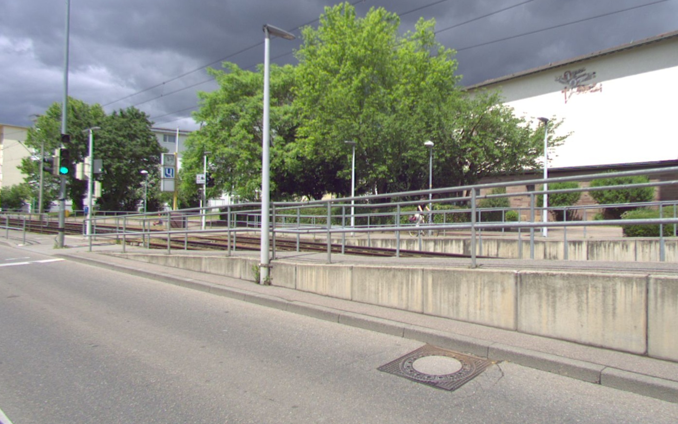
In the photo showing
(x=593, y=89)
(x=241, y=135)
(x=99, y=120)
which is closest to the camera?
(x=241, y=135)

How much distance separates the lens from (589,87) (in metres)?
40.4

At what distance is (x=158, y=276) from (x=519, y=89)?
44731 mm

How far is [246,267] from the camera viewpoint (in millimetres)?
8312

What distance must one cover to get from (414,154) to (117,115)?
43.8 meters

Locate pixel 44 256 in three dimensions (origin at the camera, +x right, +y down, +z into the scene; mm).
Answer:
(-8648, 1245, 15291)

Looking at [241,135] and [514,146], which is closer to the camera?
[514,146]

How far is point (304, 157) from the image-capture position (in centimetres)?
2758

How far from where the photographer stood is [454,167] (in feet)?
80.7

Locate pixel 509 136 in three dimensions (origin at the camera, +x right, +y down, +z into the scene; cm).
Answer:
(777, -332, 2139)

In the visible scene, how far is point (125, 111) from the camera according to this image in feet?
185

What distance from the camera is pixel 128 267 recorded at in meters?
11.3

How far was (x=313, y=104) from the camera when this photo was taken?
1121 inches

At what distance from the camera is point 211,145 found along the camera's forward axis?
100 ft

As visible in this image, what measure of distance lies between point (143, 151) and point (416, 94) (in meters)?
36.1

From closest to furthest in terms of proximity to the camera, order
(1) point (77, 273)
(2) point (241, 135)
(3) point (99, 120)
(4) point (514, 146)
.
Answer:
(1) point (77, 273), (4) point (514, 146), (2) point (241, 135), (3) point (99, 120)

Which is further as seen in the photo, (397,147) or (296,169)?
(296,169)

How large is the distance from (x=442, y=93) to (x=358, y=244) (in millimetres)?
11787

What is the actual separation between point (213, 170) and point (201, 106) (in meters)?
4.28

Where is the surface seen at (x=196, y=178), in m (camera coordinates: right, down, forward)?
(-7.72, -1.83, 27.30)

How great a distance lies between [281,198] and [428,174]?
12110 millimetres

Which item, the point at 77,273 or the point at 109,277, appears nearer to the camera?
the point at 109,277

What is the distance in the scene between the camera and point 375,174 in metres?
22.8
